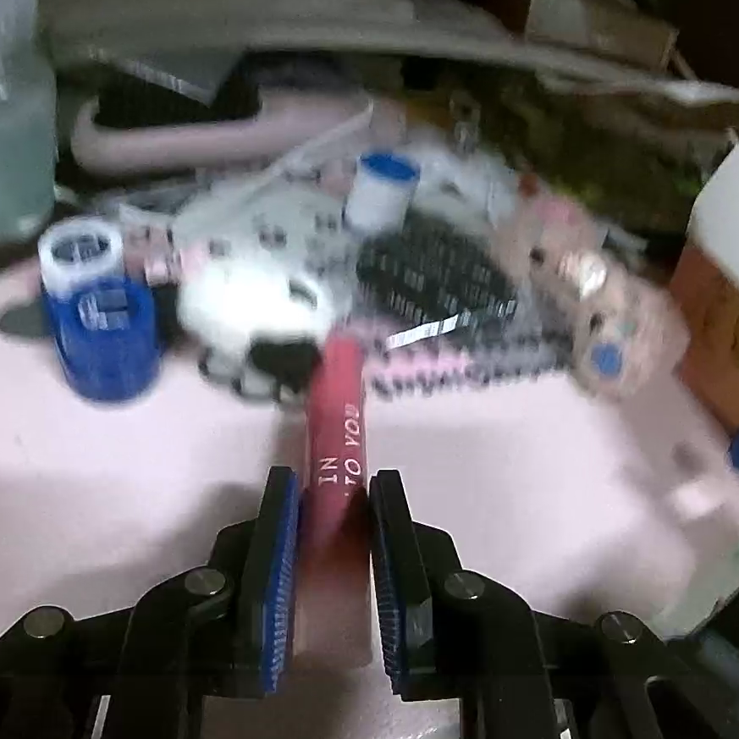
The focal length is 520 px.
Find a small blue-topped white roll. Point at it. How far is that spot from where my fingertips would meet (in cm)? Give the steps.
Where the fingertips would meet: at (323, 487), depth ≈ 13.1 cm
Small blue-topped white roll: at (383, 185), depth ≈ 21.7 cm
Ahead = object depth - fingertip depth = 21.7 - 13.1 = 8.6 cm
Right of the fingertips ≈ 2.6 cm
Down from the fingertips ≈ -10.7 cm
Straight-line distance = √(ahead² + right² + down²) = √(8.6² + 2.6² + (-10.7)²) = 14.0 cm
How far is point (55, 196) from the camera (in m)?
0.205
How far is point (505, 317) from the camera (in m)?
0.198
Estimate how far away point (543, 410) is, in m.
0.189
